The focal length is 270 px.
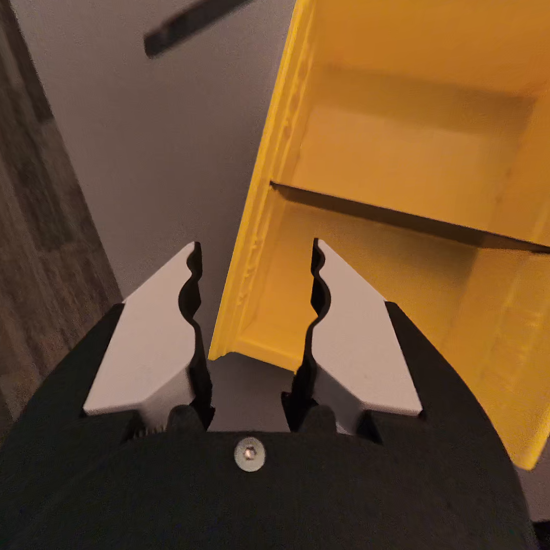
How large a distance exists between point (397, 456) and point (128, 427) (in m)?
0.056

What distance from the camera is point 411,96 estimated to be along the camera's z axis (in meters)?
0.250

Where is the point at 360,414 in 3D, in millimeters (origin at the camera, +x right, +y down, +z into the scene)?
(20, 32, 65)

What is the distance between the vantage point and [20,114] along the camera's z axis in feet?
3.483

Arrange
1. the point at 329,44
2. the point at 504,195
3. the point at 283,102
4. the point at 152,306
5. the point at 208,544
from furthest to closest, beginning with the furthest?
the point at 504,195 > the point at 329,44 > the point at 283,102 > the point at 152,306 > the point at 208,544

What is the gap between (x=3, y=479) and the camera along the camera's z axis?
0.159 ft

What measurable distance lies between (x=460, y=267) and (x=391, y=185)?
0.100 meters

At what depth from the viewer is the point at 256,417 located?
30.7cm

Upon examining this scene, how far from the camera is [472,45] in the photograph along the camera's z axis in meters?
0.203

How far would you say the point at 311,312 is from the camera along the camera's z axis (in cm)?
28.3

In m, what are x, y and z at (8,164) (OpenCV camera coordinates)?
(-1.175, -0.490, 1.097)

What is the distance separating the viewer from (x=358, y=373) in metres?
0.071

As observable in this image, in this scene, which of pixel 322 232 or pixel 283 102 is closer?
pixel 283 102

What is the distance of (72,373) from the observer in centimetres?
6.7

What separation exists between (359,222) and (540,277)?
0.133 m

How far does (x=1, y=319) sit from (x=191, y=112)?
1574 millimetres

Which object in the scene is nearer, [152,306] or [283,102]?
[152,306]

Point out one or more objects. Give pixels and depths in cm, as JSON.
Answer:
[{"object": "dark divider", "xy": [423, 220], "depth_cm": 20.8}]
